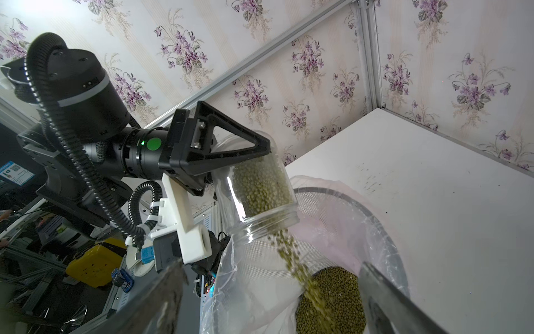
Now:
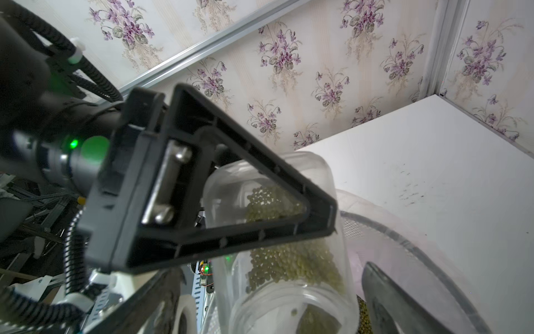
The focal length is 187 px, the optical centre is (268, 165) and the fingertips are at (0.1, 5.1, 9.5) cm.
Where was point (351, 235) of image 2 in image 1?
[311, 203]
